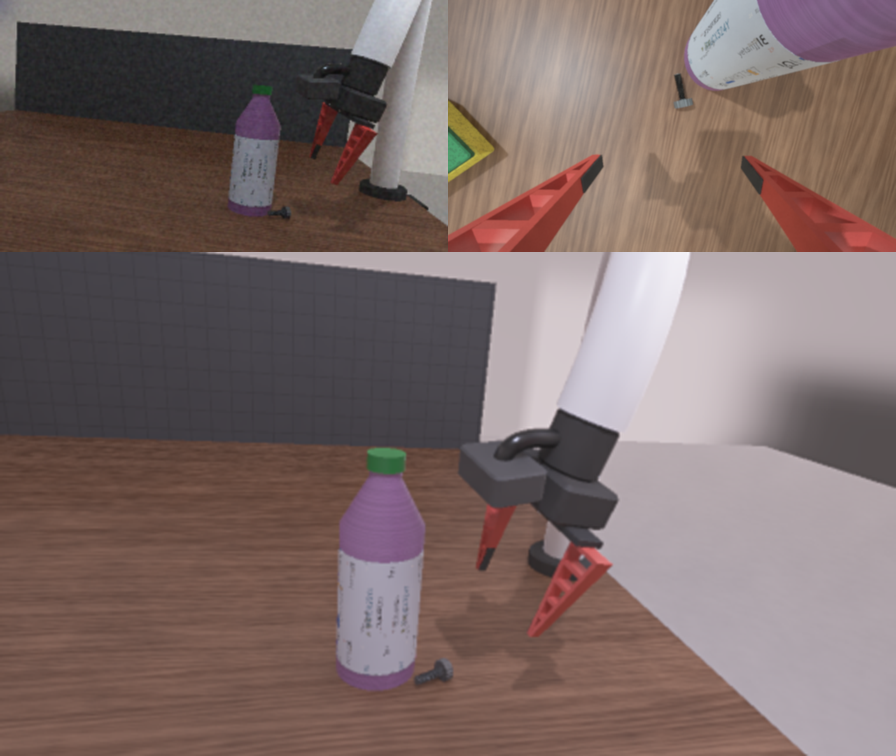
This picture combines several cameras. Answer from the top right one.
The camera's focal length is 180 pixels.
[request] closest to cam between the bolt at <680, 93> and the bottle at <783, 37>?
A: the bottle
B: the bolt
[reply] A
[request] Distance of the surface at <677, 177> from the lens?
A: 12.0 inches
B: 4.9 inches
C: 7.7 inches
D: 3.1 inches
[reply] C
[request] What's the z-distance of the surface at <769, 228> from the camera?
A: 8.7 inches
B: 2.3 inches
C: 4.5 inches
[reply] A
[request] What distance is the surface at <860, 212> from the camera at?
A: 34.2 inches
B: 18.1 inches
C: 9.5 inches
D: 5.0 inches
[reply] C
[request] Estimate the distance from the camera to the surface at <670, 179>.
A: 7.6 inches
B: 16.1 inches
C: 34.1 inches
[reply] A
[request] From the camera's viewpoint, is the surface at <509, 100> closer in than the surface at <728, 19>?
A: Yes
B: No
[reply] B
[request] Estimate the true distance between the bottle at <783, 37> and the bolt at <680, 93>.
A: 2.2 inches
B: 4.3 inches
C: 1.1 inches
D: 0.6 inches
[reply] B
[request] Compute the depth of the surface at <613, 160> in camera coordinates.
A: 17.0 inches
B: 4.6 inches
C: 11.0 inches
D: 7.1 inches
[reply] D
